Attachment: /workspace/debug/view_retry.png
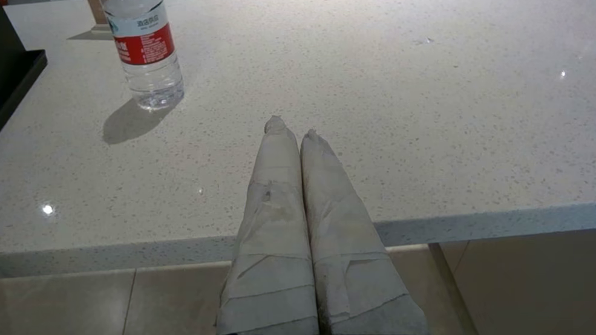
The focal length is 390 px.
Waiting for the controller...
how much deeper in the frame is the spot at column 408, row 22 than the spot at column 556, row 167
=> 8.7 inches.
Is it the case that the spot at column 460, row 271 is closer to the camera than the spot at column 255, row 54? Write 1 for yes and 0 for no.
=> 0
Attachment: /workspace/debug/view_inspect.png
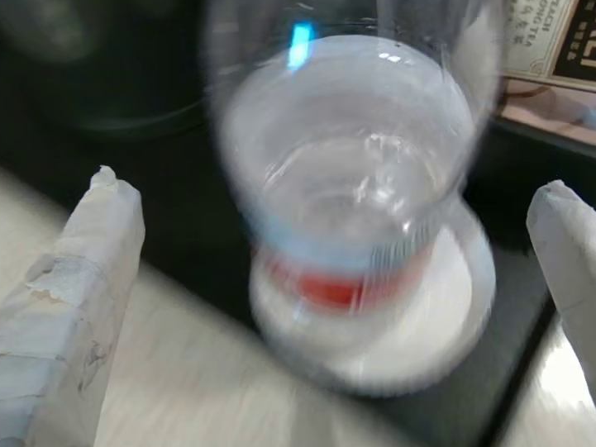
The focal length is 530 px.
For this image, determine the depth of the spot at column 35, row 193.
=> 11.4 inches.
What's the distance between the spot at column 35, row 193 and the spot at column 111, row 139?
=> 2.0 inches.
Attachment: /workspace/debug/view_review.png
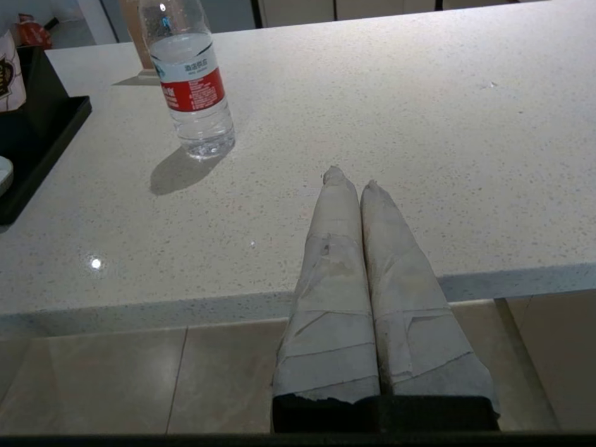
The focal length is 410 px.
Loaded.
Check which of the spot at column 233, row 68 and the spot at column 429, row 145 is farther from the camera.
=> The spot at column 233, row 68.
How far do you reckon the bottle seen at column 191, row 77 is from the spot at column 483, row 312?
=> 45.2 inches.
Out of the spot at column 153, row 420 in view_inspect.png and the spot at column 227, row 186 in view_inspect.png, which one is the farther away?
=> The spot at column 227, row 186 in view_inspect.png.
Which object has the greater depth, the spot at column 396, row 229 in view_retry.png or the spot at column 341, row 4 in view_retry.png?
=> The spot at column 341, row 4 in view_retry.png.
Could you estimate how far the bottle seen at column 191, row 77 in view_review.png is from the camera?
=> 16.2 inches.
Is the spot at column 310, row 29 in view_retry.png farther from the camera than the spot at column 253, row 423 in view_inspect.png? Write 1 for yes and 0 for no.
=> 1
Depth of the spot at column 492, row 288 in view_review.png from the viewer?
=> 13.0 inches.
